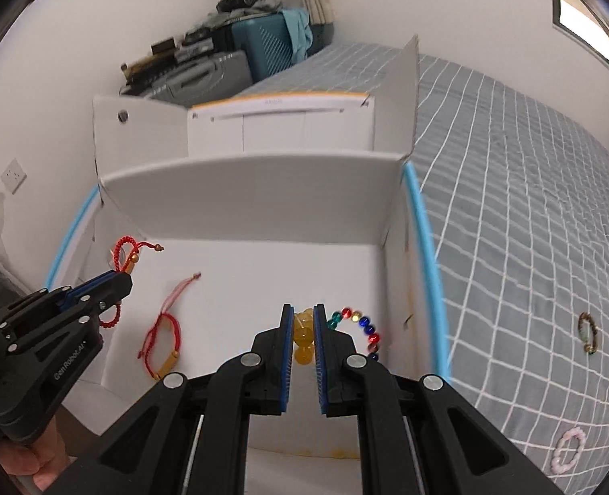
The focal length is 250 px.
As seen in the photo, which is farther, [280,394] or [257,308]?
[257,308]

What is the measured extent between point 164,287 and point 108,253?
3.55 inches

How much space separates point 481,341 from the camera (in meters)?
0.193

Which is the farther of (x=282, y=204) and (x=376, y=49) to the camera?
(x=376, y=49)

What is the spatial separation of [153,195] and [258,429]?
0.263 m

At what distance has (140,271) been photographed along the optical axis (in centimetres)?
28.3

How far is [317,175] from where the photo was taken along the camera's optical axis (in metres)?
0.203

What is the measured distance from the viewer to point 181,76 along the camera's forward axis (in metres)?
0.551

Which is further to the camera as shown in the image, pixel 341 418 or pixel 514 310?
pixel 514 310

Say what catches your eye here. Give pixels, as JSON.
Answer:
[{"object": "bed", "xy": [521, 191]}, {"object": "pink bracelet", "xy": [568, 450]}]

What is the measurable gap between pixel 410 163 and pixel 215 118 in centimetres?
37.3

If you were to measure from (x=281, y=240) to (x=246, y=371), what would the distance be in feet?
0.737

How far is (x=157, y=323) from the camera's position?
23.7 centimetres

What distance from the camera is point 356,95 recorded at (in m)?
0.359

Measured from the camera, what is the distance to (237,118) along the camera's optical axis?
39.0cm

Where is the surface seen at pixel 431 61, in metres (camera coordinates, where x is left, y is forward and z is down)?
(-0.489, 0.665, -0.727)

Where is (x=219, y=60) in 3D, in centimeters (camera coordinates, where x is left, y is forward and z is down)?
(27.4, 59.9, -60.4)

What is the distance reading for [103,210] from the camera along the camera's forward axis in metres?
0.228
